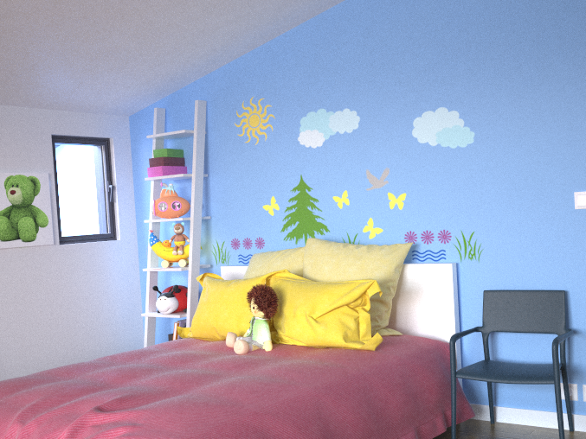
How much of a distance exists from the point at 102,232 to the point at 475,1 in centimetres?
280

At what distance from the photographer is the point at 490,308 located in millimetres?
3738

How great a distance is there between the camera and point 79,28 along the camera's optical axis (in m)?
3.78

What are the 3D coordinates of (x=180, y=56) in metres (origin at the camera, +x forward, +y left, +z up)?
(4.46, 0.65, 0.94)

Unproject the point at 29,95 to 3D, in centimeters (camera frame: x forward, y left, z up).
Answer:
(447, 152, 72)

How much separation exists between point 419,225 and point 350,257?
1.37ft

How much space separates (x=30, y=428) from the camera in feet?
8.70

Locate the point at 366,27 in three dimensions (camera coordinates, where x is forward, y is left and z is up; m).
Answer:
(4.18, -0.40, 1.04)

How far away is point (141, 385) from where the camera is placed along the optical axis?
3.00m

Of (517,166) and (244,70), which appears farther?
(244,70)

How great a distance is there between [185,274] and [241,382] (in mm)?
2207

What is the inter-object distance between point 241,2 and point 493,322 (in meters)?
2.05

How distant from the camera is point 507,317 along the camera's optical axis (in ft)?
12.1

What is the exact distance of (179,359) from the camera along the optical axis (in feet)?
11.4

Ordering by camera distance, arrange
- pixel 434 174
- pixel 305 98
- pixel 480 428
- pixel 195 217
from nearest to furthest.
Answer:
pixel 480 428, pixel 434 174, pixel 305 98, pixel 195 217

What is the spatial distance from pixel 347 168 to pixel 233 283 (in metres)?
0.92

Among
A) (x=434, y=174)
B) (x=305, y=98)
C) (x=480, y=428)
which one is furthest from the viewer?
(x=305, y=98)

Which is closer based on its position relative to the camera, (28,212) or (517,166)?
(517,166)

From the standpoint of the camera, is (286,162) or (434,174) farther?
(286,162)

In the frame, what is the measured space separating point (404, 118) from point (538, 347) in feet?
4.44

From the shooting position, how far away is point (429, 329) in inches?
155

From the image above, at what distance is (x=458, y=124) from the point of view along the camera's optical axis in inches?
153

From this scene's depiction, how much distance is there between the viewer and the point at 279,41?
4525mm
